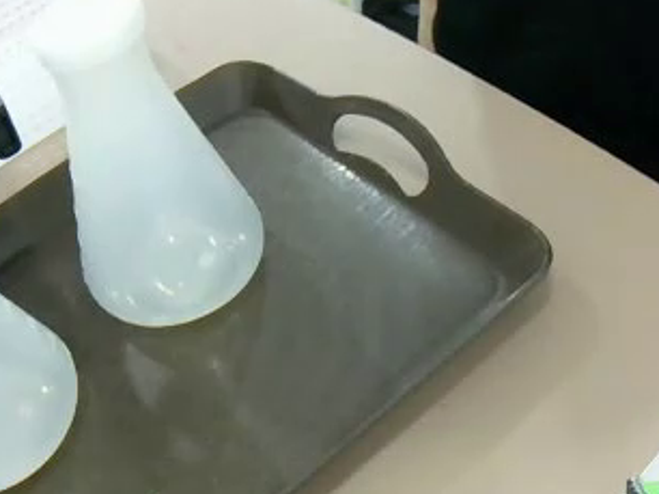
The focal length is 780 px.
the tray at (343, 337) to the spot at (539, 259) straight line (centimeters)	11
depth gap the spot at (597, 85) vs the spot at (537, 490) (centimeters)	18
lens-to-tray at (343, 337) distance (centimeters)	40
